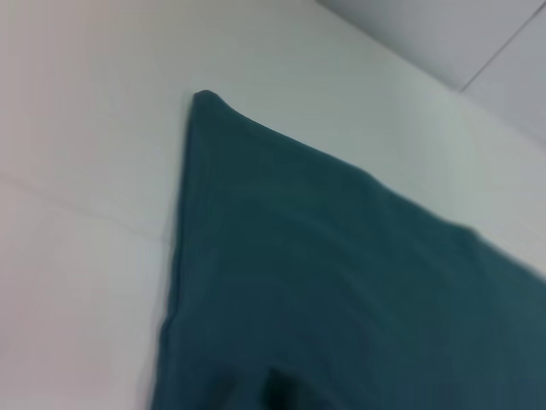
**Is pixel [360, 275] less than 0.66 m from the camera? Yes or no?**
yes

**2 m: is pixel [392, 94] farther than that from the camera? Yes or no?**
no

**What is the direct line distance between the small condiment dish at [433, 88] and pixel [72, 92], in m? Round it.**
not visible

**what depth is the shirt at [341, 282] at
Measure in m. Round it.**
0.38 m

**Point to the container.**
container not found

